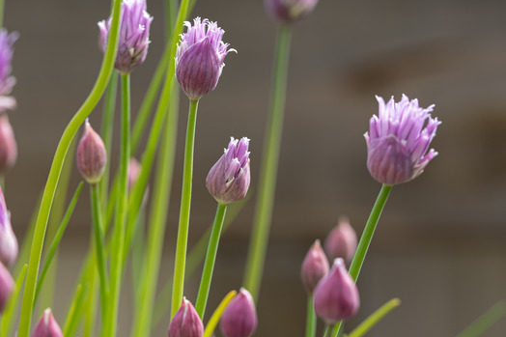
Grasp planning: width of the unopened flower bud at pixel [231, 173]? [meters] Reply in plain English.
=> I'd estimate 0.011 meters.
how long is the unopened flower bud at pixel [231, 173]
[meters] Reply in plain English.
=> 0.018 meters.
